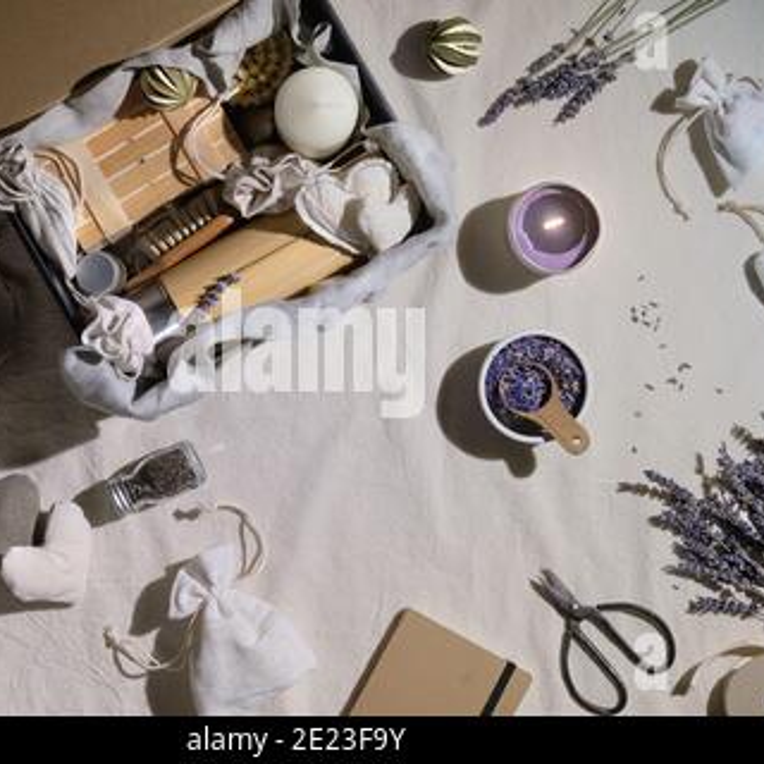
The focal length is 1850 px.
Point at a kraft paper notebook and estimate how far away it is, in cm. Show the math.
Location: (438, 676)
Endpoints: (368, 669), (531, 681)
Size in the image = sqrt((531 - 368)**2 + (681 - 669)**2) = 163 px
Physical size ~ 11.6 cm
Distance = focal length * physical size / size in the image = 1850 * 11.6 / 163 = 131.7 cm
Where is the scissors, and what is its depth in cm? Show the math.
Location: (610, 633)
Endpoints: (540, 578), (648, 674)
Size in the image = sqrt((648 - 540)**2 + (674 - 578)**2) = 144 px
Physical size ~ 10.2 cm
Distance = focal length * physical size / size in the image = 1850 * 10.2 / 144 = 131.0 cm
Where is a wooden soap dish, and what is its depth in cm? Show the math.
Location: (142, 163)
Endpoints: (75, 196), (228, 120)
Size in the image = sqrt((228 - 75)**2 + (196 - 120)**2) = 171 px
Physical size ~ 11.7 cm
Distance = focal length * physical size / size in the image = 1850 * 11.7 / 171 = 126.6 cm
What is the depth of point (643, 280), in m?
1.346
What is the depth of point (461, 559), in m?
1.327
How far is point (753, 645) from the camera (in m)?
1.330
